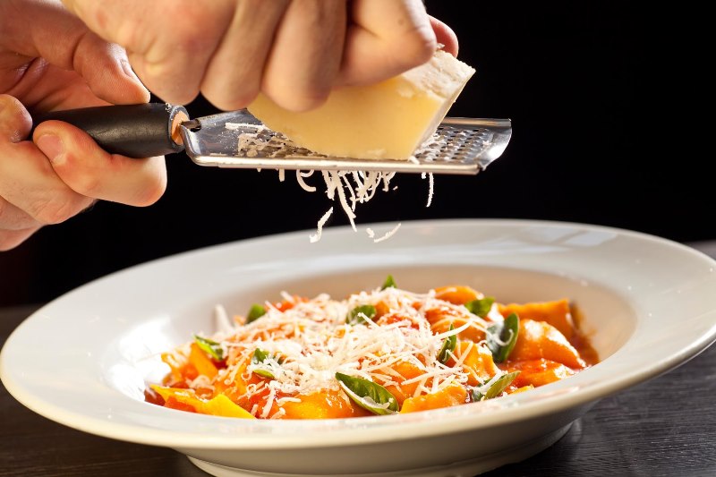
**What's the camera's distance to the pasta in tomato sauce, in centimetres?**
47.0 cm.

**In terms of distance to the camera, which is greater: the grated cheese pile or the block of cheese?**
The grated cheese pile.

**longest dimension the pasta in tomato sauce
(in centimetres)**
16.9 cm.

